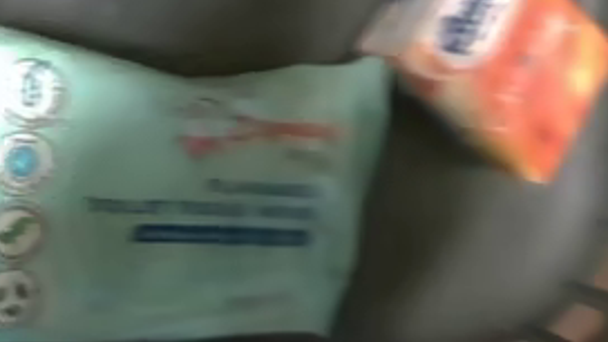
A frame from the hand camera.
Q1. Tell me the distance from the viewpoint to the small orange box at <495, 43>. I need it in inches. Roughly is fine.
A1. Around 8 inches.

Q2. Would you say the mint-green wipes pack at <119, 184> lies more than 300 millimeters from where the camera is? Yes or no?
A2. no

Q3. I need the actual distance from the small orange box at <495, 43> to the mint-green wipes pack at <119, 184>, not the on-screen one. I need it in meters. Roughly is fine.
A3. Just about 0.11 meters.

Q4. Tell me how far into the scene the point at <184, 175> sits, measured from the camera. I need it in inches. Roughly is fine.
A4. I'd estimate 7 inches.

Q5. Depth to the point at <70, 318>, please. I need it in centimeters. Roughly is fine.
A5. 17 centimeters.

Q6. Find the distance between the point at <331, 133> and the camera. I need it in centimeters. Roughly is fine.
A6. Somewhere near 22 centimeters.

